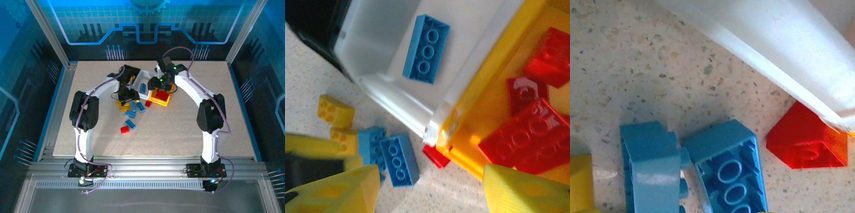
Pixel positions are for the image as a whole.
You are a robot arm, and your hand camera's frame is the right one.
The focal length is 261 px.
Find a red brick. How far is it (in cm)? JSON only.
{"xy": [809, 144], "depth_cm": 13.9}
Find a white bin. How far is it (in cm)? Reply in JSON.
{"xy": [782, 29], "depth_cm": 8.0}
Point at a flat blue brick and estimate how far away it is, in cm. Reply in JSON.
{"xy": [725, 190], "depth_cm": 12.9}
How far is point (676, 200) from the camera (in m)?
0.11
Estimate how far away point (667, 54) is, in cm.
11.3
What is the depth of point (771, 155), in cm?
16.1
